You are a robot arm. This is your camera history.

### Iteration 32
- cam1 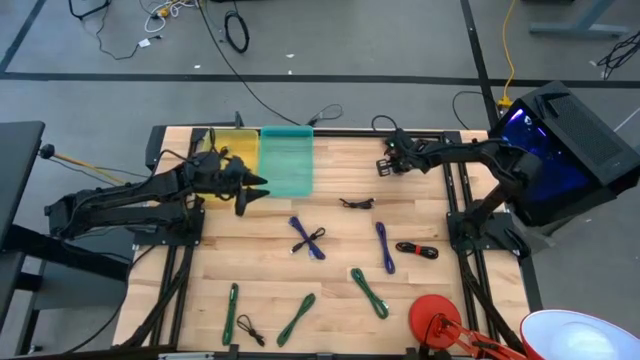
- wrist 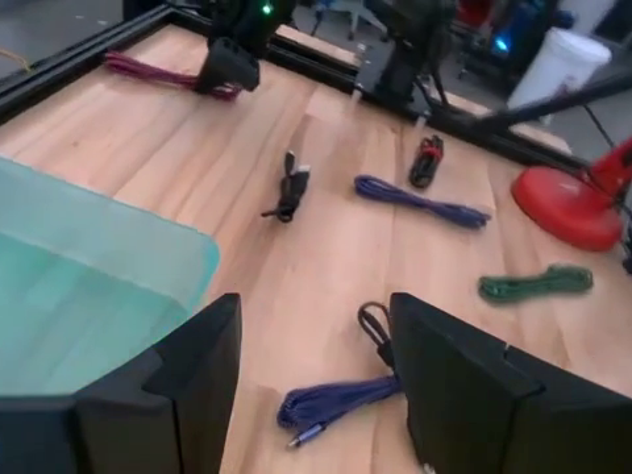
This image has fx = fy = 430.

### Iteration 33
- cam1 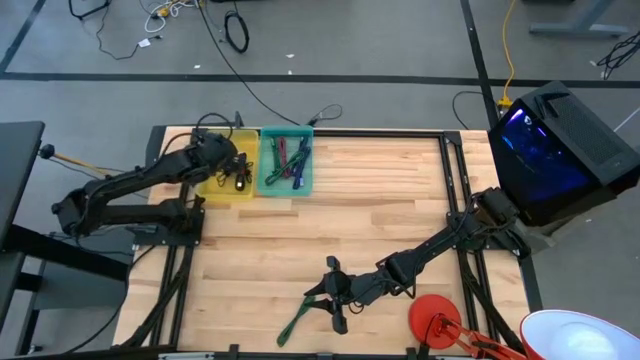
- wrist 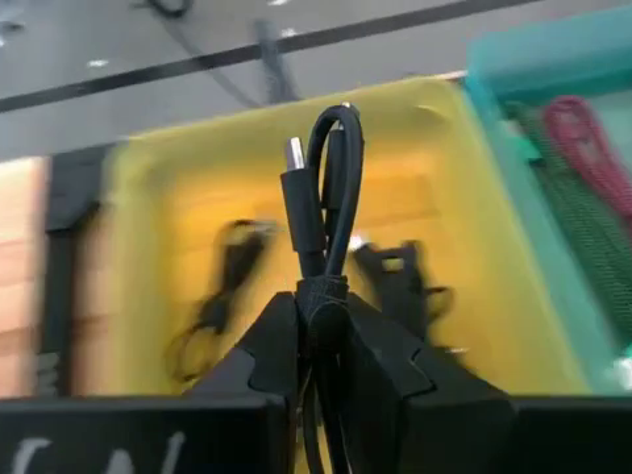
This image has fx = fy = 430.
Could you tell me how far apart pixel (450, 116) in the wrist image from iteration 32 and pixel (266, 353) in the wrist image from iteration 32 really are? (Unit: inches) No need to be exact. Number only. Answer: 21

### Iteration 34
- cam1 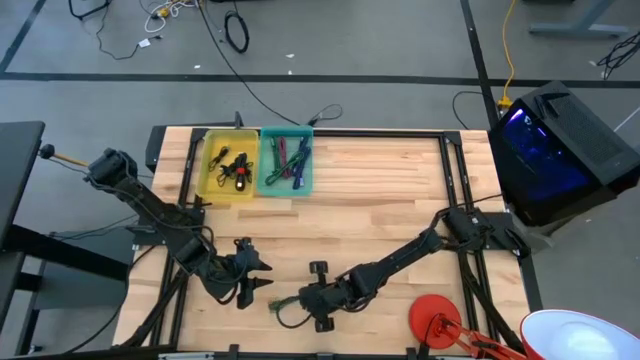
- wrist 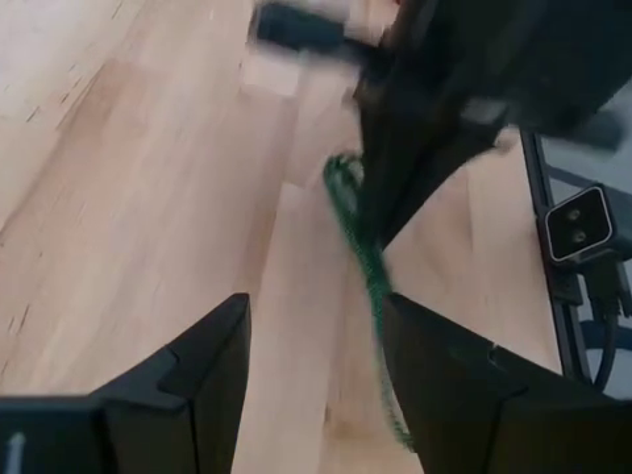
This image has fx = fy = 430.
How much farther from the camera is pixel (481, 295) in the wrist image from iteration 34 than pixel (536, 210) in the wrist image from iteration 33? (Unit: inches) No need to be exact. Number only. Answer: 3
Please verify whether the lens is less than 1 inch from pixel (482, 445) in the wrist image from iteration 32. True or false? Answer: false
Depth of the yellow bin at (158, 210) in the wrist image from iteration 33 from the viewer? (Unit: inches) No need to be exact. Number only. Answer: 10
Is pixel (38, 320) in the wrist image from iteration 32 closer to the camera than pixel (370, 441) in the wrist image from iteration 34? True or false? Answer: false
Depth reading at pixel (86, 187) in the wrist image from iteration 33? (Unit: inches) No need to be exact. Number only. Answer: 11
